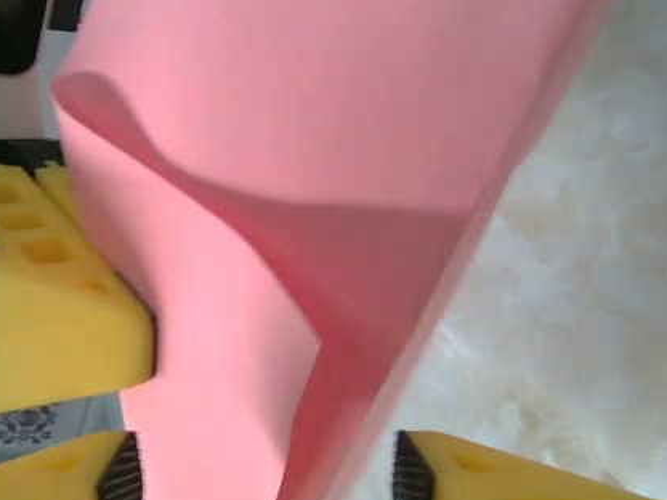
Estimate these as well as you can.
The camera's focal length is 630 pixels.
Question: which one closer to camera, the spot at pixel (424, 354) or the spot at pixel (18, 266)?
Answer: Between the spot at pixel (424, 354) and the spot at pixel (18, 266), the one more in the foreground is the spot at pixel (18, 266).

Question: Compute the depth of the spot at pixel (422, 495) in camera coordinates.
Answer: The distance from the camera to the spot at pixel (422, 495) comes out to 8.8 cm.

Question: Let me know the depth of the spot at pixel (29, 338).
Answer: Along the camera's viewing axis, the spot at pixel (29, 338) is 11.6 cm out.

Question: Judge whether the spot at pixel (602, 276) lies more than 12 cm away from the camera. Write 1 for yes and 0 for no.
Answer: 1

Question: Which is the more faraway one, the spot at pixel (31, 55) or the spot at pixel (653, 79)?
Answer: Comparing how far the spot at pixel (31, 55) and the spot at pixel (653, 79) are from the camera, the farther is the spot at pixel (653, 79).

